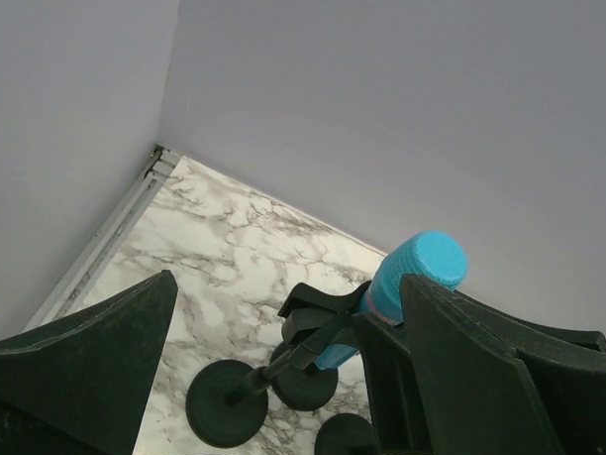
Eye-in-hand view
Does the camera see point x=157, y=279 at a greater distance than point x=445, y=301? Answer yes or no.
Yes.
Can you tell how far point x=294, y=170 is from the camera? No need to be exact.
70 centimetres.
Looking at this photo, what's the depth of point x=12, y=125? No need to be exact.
31 centimetres.
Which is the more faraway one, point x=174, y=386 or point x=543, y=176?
Point x=543, y=176.
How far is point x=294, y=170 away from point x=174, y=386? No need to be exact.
40 centimetres.
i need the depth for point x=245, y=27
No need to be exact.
53 centimetres.
